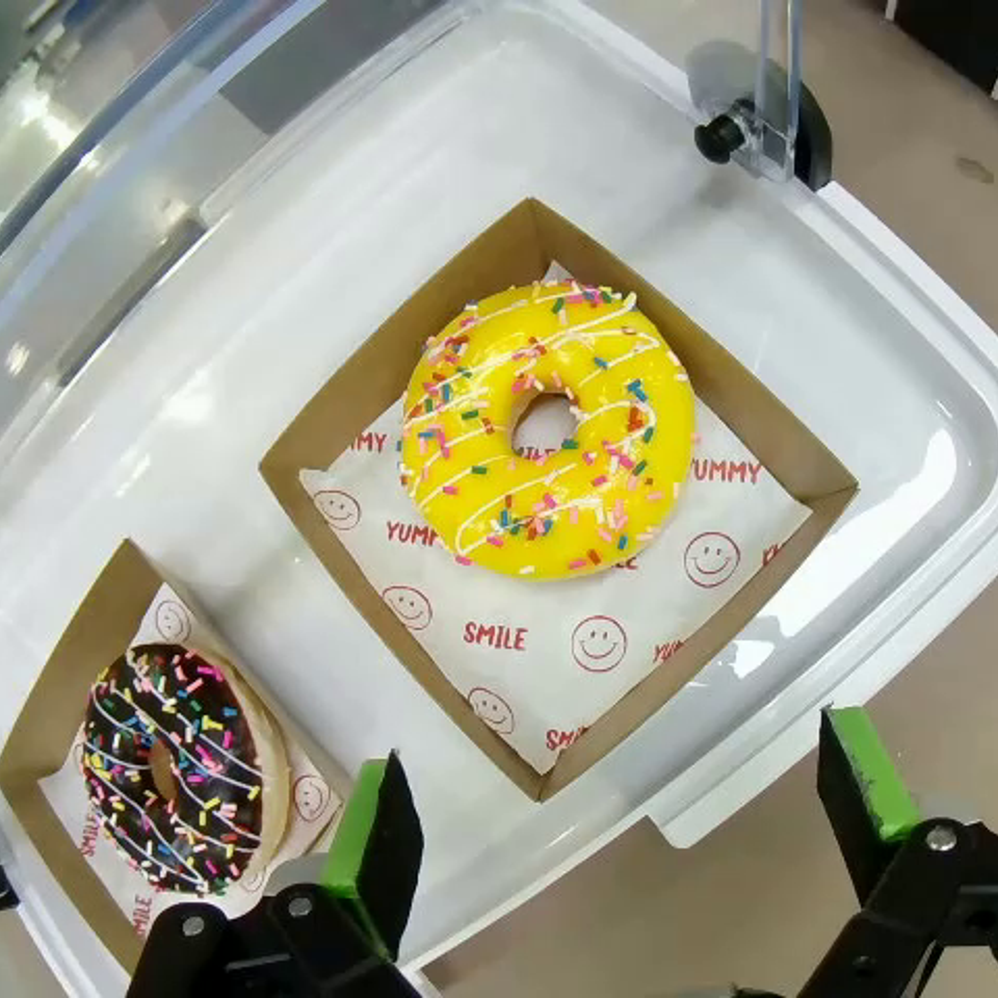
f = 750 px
If a box is put right beside the sprinkled donut seen at (196, 836) on its left-hand side in the picture, is it horizontally closer to the yellow donut seen at (574, 510) than the sprinkled donut seen at (196, 836) is? Return JSON.
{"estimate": "no"}
If you push the sprinkled donut seen at (196, 836) toward the centre of the photo, on which side of it are you, left or right? Return JSON.
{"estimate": "left"}
